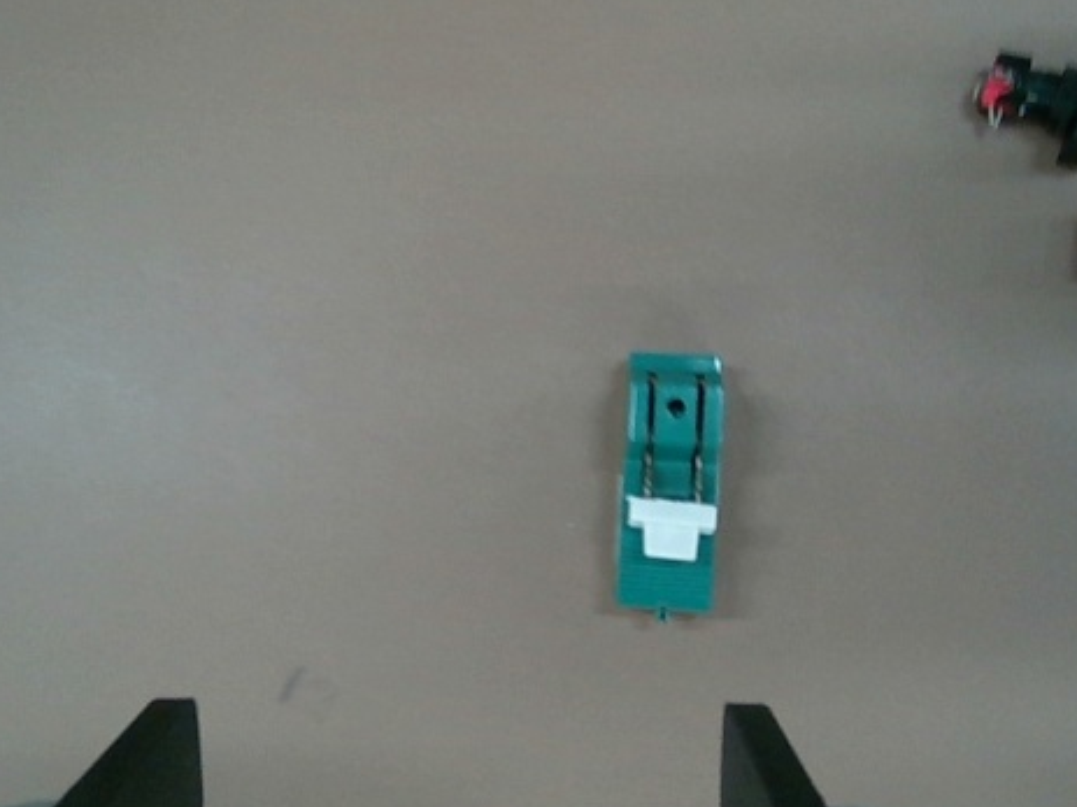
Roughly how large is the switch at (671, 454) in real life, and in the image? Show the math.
Real size ≈ 12.1 cm
Edges: (662, 619), (677, 355)
Size in the image = √((677 - 662)² + (619 - 355)²) = 264 px
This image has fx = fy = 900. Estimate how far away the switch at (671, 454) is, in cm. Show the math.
Distance = focal length · real size / size in the image = 900 · 12.1 / 264 = 41.2 cm
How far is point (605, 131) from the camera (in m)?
0.47
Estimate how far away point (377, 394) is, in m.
0.46
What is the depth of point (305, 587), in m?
0.45
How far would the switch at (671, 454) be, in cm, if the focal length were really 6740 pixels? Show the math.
Distance = focal length · real size / size in the image = 6740 · 12.1 / 264 = 308.9 cm
